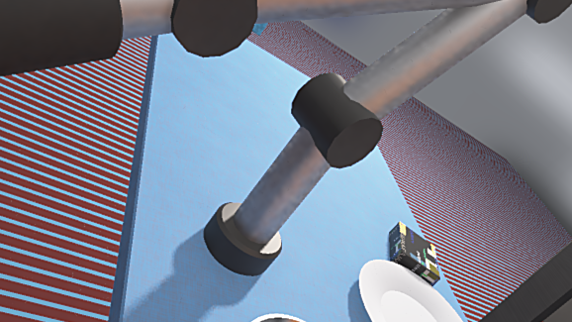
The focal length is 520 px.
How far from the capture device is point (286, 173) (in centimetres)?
48.6

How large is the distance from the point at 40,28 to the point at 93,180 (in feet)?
4.346

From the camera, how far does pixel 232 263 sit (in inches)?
20.18

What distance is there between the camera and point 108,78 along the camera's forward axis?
2.039 meters

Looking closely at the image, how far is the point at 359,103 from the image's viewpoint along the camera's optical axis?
457mm

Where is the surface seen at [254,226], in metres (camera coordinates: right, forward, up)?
(-0.030, 0.512, -0.065)

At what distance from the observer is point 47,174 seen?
1451mm

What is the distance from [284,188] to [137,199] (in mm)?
151

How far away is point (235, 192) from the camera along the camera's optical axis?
64.2 cm

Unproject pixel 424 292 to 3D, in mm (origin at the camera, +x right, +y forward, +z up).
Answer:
(195, 707, -186)

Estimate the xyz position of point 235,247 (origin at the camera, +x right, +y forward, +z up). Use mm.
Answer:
(-49, 505, -84)

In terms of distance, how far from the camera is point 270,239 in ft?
1.750

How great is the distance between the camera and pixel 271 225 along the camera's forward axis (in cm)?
51.2

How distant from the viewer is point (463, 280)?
2570mm
